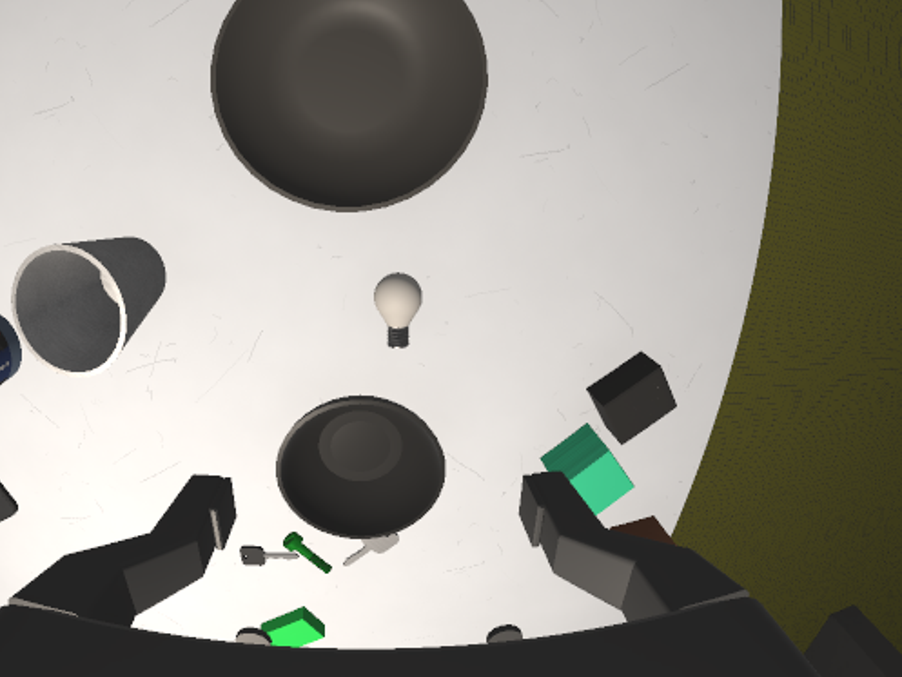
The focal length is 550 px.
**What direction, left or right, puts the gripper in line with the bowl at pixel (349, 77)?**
left

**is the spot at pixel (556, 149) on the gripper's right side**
yes

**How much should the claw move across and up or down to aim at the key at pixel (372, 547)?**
left: 0.1 inches; down: 8.0 inches

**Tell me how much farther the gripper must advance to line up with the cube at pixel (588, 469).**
7.8 inches

